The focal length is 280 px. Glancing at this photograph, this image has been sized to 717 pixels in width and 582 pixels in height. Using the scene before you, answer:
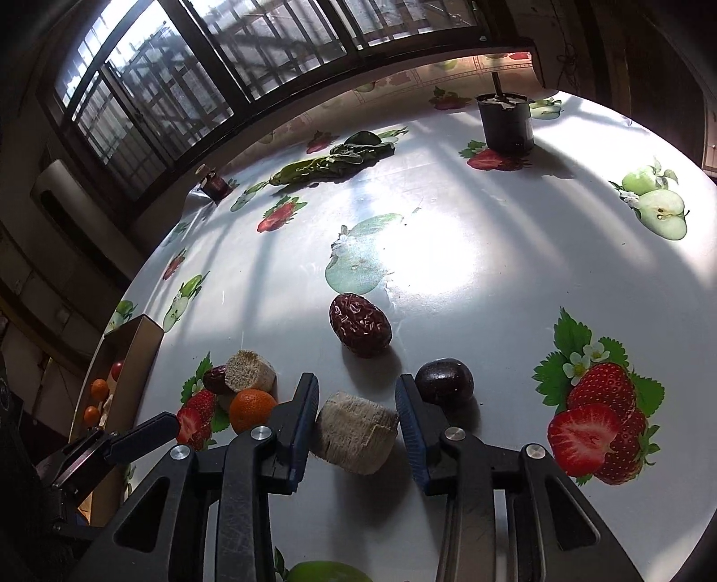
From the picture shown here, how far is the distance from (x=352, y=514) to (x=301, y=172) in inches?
15.59

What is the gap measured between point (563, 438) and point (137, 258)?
2.267 m

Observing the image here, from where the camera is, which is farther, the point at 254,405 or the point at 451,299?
the point at 451,299

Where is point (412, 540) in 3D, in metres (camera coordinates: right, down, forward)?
(0.026, 0.101, 0.087)

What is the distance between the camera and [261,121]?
3.253 ft

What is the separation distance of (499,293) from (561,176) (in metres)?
0.155

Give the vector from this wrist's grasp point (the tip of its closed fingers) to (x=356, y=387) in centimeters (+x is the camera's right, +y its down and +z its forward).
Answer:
(0.0, 0.7, 1.7)

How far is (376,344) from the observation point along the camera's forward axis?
14.1cm

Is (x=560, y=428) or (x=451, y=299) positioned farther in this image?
(x=451, y=299)

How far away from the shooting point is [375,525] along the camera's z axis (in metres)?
0.097

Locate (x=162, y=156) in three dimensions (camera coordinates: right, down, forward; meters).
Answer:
(-1.183, -0.941, 1.196)

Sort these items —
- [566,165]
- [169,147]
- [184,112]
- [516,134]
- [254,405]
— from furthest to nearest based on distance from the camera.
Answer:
1. [169,147]
2. [184,112]
3. [516,134]
4. [566,165]
5. [254,405]

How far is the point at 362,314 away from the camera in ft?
0.477

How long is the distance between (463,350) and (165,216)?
1947 millimetres

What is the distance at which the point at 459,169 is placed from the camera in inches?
9.21

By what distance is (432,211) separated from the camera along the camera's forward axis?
209mm

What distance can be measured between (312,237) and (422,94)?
39.7cm

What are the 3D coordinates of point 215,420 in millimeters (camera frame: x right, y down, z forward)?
(-102, 82, 173)

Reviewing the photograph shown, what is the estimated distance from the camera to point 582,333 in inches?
4.15

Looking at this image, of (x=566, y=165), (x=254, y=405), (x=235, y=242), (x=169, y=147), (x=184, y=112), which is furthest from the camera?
(x=169, y=147)

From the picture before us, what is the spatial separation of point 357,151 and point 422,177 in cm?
12.0

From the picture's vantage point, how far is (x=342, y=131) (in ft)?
1.519

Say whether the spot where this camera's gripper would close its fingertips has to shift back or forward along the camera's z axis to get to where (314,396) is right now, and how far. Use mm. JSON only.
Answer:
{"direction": "back", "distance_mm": 21}

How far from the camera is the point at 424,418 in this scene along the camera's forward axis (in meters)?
0.086

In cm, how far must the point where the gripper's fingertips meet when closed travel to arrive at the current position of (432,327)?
5.4

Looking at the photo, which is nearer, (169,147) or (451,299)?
(451,299)

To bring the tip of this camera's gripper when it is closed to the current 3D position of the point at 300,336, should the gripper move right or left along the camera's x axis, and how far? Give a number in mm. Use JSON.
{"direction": "left", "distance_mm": 38}
